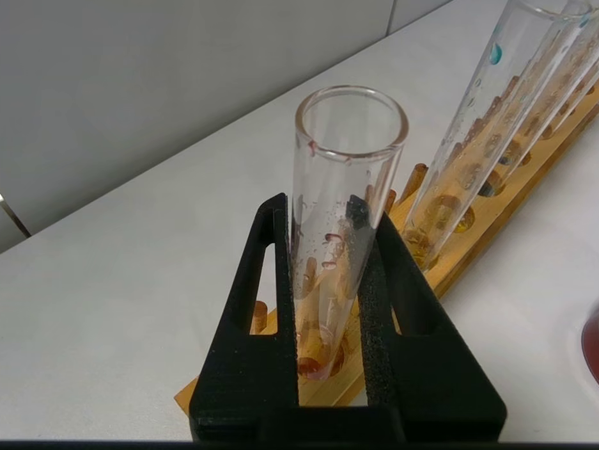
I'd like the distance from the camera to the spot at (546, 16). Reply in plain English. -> It's 0.095m away.
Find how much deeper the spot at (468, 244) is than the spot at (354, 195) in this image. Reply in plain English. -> It's 0.090m deeper.
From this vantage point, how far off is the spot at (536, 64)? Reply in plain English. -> About 0.104m from the camera.
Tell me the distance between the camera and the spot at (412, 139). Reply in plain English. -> The depth is 0.354m.
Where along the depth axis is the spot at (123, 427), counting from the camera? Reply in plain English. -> Maybe 0.207m.
